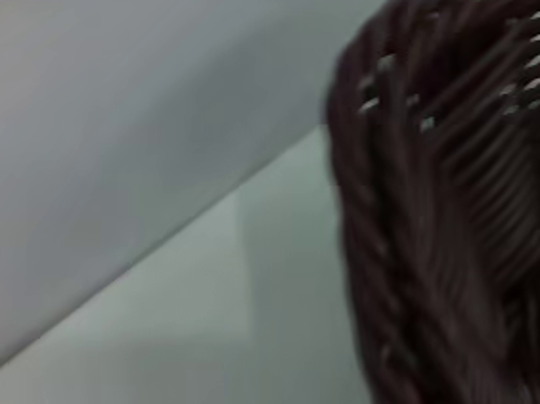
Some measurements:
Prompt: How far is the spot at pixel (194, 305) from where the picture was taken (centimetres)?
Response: 32.4

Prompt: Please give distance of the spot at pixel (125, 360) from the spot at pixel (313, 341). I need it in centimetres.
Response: 5.1

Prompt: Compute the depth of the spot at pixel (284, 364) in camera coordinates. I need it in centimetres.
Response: 31.8

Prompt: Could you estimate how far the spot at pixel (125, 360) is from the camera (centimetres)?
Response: 31.8

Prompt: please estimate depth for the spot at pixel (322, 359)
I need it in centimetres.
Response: 31.9

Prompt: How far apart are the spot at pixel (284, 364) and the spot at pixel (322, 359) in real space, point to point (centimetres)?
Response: 1.1

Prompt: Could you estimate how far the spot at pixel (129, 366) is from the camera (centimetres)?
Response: 31.8

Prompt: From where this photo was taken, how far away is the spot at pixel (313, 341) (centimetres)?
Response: 32.1

